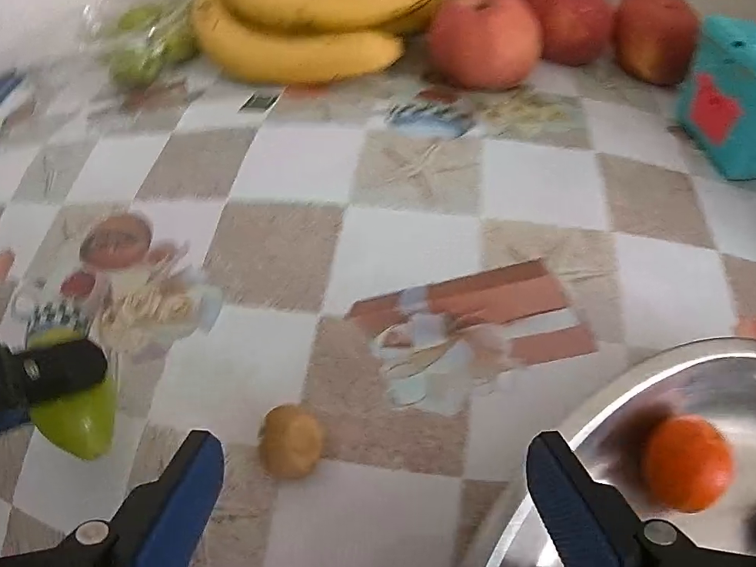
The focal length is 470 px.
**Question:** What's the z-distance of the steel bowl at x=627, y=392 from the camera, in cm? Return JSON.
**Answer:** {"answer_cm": 13.8}

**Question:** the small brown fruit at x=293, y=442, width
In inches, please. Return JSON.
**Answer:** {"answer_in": 0.9}

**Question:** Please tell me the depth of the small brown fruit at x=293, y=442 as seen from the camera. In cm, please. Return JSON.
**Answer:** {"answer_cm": 15.6}

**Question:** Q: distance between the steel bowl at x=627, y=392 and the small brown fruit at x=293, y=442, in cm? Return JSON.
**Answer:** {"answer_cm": 11.4}

